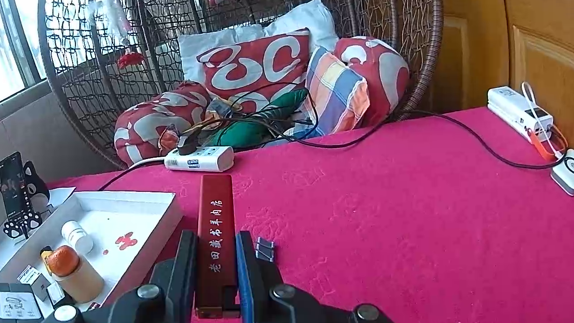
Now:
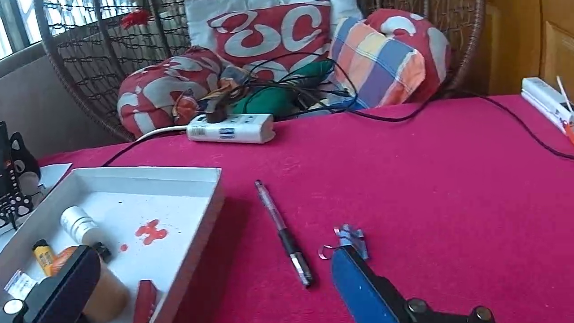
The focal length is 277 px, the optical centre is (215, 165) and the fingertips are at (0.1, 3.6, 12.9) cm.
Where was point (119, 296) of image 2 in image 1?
[97, 285]
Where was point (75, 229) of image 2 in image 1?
[71, 237]
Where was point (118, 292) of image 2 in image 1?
[96, 282]
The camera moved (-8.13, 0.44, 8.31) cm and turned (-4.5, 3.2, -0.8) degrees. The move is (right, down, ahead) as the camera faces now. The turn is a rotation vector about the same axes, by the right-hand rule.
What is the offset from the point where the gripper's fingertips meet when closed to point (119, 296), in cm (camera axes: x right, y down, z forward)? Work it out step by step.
Match in image 1: (97, 285)
Lens distortion: too large to triangulate
Depth ≈ 21.4 cm
Right of the camera ≈ -8.5 cm
Down from the camera ≈ 11.6 cm
From the fingertips = (right, down, depth) - fingertips = (-8.5, 11.6, 21.4) - (0.1, 3.6, 12.9) = (-8.6, 8.0, 8.5) cm
If I closed now, would that point be between the fingertips? no
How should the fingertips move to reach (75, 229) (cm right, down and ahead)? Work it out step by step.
Match in image 1: (71, 237)
Lens distortion: too large to triangulate
Depth ≈ 27.8 cm
Right of the camera ≈ -15.8 cm
Down from the camera ≈ 7.2 cm
From the fingertips = (right, down, depth) - fingertips = (-15.8, 7.2, 27.8) - (0.1, 3.6, 12.9) = (-15.9, 3.6, 14.9) cm
If I closed now, would that point be between the fingertips? no
